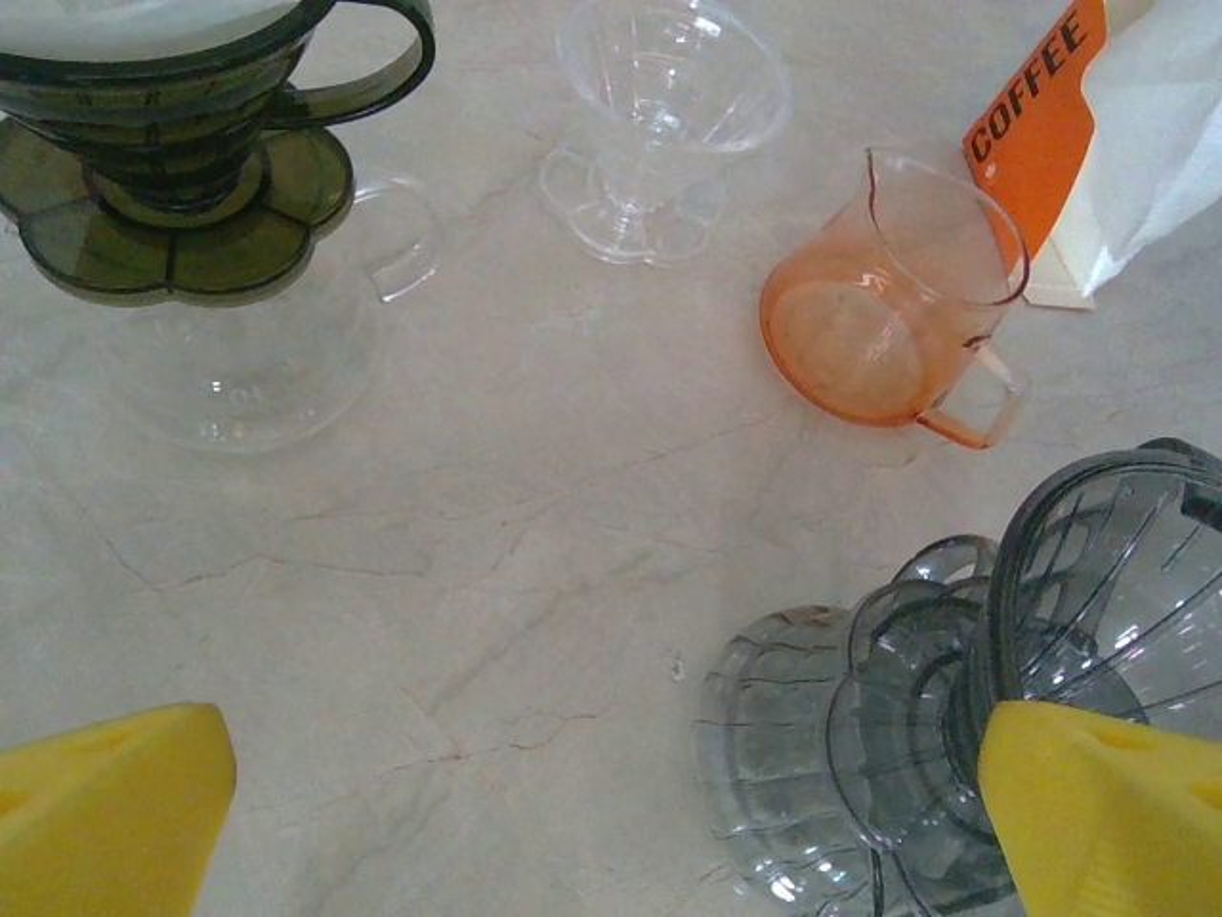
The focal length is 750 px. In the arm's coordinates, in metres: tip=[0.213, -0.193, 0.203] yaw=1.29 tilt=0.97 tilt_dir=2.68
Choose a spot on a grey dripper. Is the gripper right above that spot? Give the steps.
Grey dripper: at (1129, 572)
Where the gripper would land: (464, 822)
Gap right in the image ~ 0.137 m
Gap up in the image ~ 0.047 m
Image right, in the arm's axes = (cos(yaw), sin(yaw)) = (cos(1.29), sin(1.29)) = (0.277, 0.961)
Image up, in the arm's axes = (-sin(yaw), cos(yaw)) = (-0.961, 0.277)
Move = gap right * image right + gap up * image up = 0.137 * (0.277, 0.961) + 0.047 * (-0.961, 0.277) = (-0.007, 0.145) m
New position = tip + move = (0.213, -0.193) + (-0.007, 0.145) = (0.206, -0.048) m
Length of the move = sqrt((-0.007)**2 + 0.145**2) = 0.145 m
Lined up (within 0.02 m)? 0.145 >= 0.02, so no
